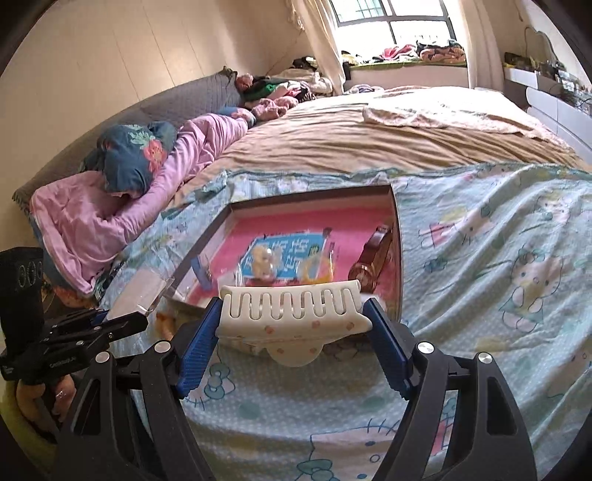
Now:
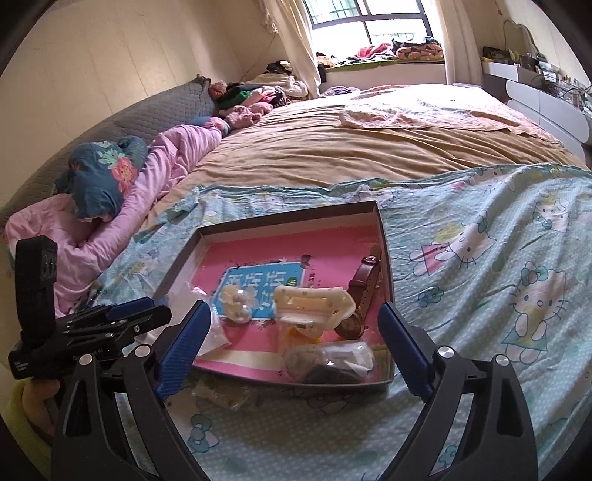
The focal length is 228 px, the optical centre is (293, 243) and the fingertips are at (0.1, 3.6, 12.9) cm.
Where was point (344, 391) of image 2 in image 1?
[356, 341]
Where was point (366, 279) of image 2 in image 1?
[379, 244]
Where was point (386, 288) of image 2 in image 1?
[397, 257]
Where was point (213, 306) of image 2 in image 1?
[240, 271]
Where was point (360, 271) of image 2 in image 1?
[374, 237]
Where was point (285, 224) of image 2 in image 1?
[310, 202]
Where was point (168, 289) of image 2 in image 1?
[197, 256]
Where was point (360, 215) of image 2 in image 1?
[377, 196]
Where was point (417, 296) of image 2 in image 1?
[424, 264]
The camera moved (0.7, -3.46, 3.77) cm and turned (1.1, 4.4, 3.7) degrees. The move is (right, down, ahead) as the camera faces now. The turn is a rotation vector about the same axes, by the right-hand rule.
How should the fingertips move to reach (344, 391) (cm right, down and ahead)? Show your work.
Match in image 1: (356, 341)
Lens distortion: too large to triangulate
Depth ≈ 15.0 cm
Right of the camera ≈ 4.0 cm
Down from the camera ≈ 11.8 cm
Offset = (right, down, depth) − fingertips = (4.0, 11.8, 15.0) − (0.1, 3.6, 12.9) = (3.9, 8.2, 2.1) cm
Between the fingers? no
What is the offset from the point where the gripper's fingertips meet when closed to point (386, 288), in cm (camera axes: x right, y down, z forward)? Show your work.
Match in image 1: (397, 257)
Lens distortion: too large to triangulate
Depth ≈ 20.4 cm
Right of the camera ≈ 9.0 cm
Down from the camera ≈ 4.3 cm
Offset = (right, down, depth) − fingertips = (9.0, 4.3, 20.4) − (0.1, 3.6, 12.9) = (8.9, 0.7, 7.5) cm
Between the fingers? no
